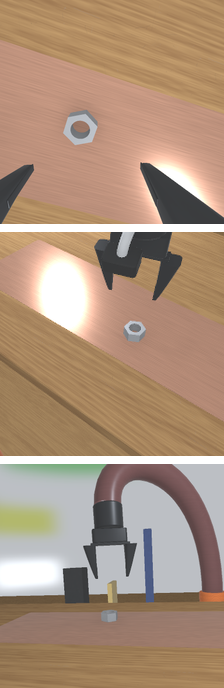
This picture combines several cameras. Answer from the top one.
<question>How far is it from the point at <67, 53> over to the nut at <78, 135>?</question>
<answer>10.5 cm</answer>
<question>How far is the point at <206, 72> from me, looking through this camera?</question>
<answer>21.1 cm</answer>
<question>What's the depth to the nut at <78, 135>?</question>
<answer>20.5 cm</answer>
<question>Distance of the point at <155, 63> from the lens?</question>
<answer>20.2 cm</answer>
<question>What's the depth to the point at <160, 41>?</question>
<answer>19.5 cm</answer>
